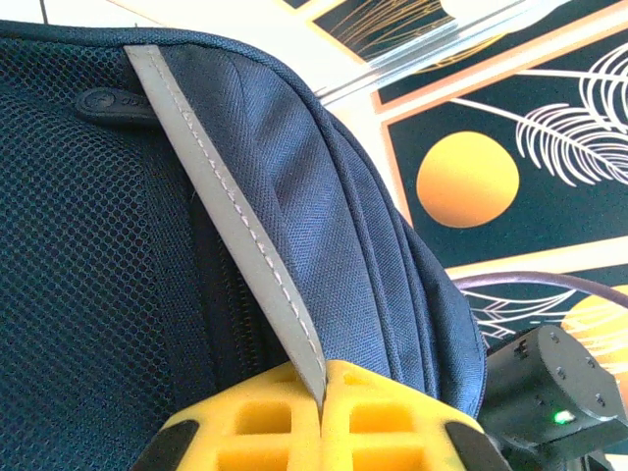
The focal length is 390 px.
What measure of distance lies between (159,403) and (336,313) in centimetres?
5.1

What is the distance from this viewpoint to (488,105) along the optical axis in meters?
0.693

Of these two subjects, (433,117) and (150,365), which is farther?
(433,117)

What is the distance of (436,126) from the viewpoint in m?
0.743

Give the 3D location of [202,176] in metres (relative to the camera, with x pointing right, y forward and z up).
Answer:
(-0.024, 0.086, 0.014)

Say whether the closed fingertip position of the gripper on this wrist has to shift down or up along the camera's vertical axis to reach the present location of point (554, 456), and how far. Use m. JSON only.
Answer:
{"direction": "down", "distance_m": 0.098}

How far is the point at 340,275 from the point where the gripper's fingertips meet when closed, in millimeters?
34

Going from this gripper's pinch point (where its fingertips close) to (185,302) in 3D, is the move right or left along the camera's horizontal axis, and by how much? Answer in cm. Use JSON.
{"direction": "left", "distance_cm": 3.4}

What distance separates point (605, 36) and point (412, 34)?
0.969 feet

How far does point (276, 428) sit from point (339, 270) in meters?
0.055

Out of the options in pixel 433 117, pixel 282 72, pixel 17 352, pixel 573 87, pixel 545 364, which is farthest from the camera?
pixel 433 117

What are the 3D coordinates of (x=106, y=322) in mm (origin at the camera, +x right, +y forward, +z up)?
(-50, 94, -21)

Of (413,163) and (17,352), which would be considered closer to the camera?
(17,352)

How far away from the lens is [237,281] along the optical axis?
99mm

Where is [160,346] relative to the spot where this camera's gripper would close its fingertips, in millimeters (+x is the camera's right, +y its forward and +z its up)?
(-39, 2, 7)

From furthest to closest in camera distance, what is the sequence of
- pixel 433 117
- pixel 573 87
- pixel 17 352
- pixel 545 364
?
pixel 433 117
pixel 573 87
pixel 545 364
pixel 17 352

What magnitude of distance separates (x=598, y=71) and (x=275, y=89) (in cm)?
69.6

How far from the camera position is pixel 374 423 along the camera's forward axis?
71mm

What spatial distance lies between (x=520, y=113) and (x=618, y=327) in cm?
38.7

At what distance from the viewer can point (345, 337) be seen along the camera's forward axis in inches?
4.36

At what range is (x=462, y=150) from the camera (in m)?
0.723

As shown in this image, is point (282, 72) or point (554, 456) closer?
point (282, 72)

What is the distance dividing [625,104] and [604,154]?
0.077 metres

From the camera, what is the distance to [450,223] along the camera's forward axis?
2.442 feet

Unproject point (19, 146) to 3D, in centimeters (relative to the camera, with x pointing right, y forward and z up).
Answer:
(-7.2, 9.4, 2.2)

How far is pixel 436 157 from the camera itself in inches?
29.46

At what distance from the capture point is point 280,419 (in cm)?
7.1
